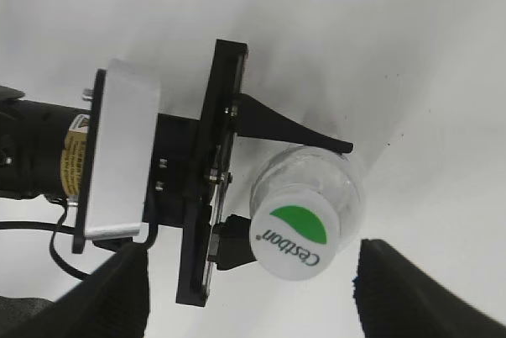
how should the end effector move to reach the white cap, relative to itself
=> Right: 0.015 meters, then up: 0.002 meters, then forward: 0.024 meters.
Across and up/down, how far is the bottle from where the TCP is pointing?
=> Right: 0.020 meters, then up: 0.010 meters.
